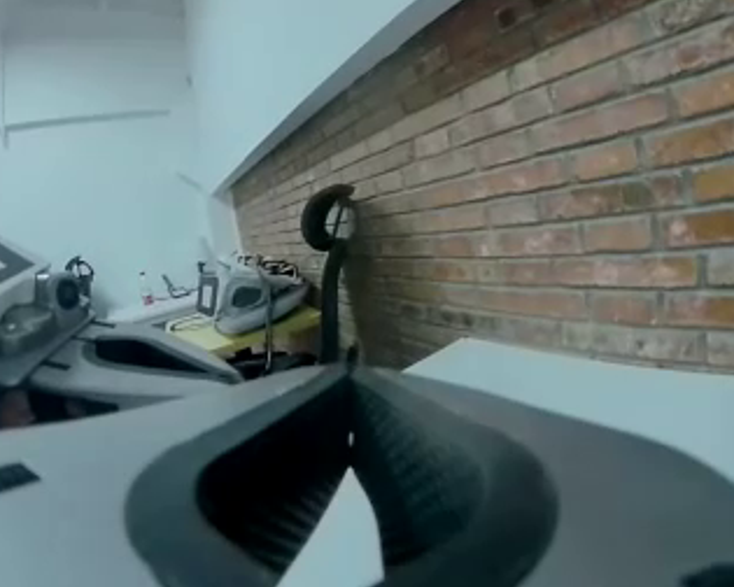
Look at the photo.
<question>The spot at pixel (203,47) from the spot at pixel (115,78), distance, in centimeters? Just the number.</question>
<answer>78.6</answer>
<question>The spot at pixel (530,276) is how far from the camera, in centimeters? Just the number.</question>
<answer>61.8</answer>
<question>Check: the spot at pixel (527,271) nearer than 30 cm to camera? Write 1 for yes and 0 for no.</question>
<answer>0</answer>
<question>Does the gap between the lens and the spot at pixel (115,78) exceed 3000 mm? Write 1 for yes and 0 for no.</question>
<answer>0</answer>
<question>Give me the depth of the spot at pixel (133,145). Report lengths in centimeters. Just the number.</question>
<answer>196.2</answer>
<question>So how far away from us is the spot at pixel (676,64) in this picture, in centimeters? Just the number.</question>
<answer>30.0</answer>
